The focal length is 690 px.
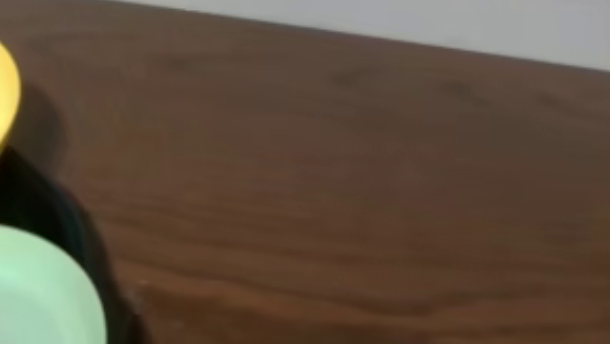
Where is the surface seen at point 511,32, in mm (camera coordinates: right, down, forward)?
(185, -125, 602)

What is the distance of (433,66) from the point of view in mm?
573

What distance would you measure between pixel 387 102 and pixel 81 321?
12.02 inches

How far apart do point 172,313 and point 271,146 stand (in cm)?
15.3

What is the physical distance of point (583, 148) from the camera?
0.491 metres

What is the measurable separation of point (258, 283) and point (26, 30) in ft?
1.058

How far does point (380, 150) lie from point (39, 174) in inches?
8.33

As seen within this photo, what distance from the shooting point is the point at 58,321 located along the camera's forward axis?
278 millimetres

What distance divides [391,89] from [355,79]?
3.0 centimetres

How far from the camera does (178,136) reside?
1.448 ft

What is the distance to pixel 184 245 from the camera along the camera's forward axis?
359mm

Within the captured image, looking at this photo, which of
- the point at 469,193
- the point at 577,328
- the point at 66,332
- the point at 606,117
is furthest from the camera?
the point at 606,117

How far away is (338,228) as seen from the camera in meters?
0.384

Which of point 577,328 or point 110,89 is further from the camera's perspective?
point 110,89

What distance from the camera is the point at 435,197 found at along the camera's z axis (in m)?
0.420

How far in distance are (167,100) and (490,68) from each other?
27.9cm

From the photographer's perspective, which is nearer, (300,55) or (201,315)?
(201,315)

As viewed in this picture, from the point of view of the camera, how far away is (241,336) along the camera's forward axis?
31.6cm

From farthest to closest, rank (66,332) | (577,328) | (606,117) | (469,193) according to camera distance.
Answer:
1. (606,117)
2. (469,193)
3. (577,328)
4. (66,332)

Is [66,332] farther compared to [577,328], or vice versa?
[577,328]

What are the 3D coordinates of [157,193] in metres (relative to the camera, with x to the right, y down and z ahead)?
(-0.084, 0.011, 0.392)

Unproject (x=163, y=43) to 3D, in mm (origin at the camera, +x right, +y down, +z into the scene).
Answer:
(-114, -104, 549)

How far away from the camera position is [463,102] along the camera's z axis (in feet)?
1.731
